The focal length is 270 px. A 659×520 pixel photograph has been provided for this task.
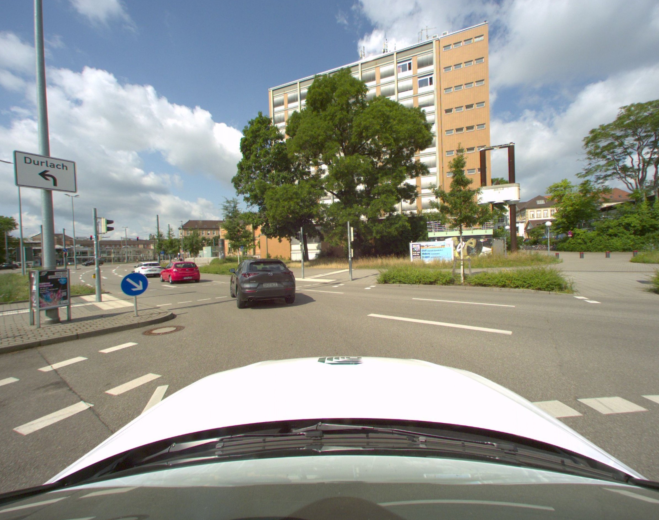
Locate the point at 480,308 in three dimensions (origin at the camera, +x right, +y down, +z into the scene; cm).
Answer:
(414, 131, 725)

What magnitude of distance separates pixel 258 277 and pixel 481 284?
910 centimetres

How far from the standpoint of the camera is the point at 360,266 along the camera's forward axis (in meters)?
23.3

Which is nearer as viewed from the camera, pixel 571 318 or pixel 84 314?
pixel 571 318

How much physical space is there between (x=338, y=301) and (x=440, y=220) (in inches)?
257

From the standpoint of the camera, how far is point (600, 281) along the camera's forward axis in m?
10.8

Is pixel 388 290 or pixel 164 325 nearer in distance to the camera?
pixel 164 325

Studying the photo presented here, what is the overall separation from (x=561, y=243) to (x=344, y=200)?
37229 mm

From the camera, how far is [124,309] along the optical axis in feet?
26.2

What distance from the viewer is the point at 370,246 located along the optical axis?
3525 cm

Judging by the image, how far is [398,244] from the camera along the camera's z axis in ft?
98.1

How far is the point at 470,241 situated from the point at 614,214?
26439 millimetres

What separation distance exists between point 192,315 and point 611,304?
1148 cm

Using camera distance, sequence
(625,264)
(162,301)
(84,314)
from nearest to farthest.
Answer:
(84,314) < (162,301) < (625,264)

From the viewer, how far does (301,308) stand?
8.03 m

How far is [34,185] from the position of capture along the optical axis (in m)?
6.12

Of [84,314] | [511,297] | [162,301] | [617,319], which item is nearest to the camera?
[617,319]

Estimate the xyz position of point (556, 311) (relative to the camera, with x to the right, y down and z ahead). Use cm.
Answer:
(576, 127, 666)

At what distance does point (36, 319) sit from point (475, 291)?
13.9 metres

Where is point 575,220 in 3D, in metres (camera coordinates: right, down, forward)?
(35.82, -5.75, 38.04)

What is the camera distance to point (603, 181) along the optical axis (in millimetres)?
32182

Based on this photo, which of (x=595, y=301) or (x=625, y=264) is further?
(x=625, y=264)

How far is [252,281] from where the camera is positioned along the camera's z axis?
7657 mm
